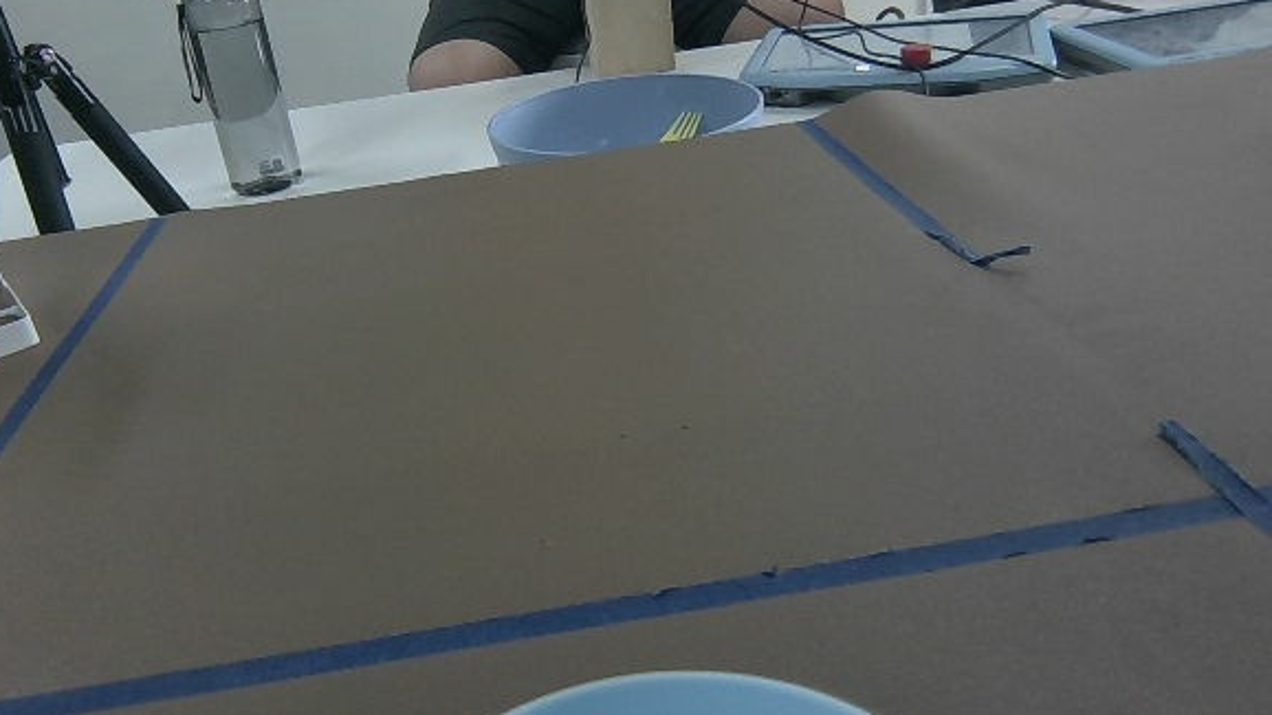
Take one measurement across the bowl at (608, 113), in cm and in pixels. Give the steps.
True size ≈ 19.4 cm
Edges: (490, 133), (755, 90)
Apparent size = √((755 − 490)² + (133 − 90)²) = 268 px
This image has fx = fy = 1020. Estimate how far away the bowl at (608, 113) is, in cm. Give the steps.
Distance from the camera = focal length × true size ÷ apparent size = 1020 × 19.4 ÷ 268 = 73.8 cm
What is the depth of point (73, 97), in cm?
75.6
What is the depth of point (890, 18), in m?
1.234
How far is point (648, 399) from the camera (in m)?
0.374
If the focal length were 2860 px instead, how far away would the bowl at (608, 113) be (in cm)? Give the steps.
Distance from the camera = focal length × true size ÷ apparent size = 2860 × 19.4 ÷ 268 = 207.0 cm
